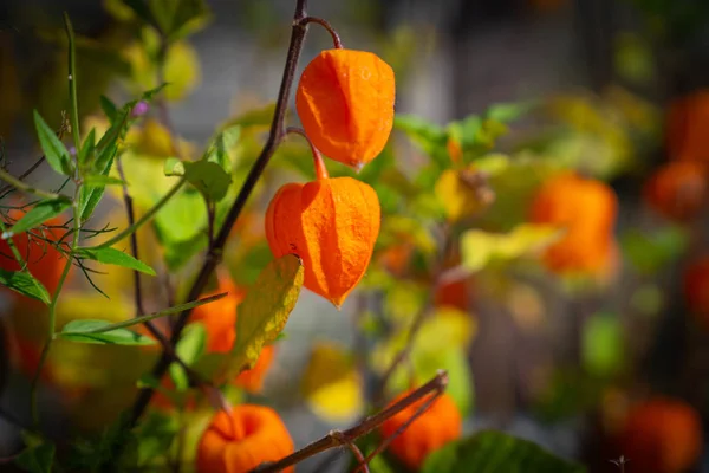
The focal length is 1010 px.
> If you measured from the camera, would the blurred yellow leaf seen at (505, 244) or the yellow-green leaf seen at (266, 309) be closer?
the yellow-green leaf
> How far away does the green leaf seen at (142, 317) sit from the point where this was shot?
roughly 38.0 cm
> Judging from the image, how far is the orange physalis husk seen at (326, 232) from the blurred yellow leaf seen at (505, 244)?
roughly 20.6 cm
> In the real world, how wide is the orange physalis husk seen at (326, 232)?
roughly 4.5 cm
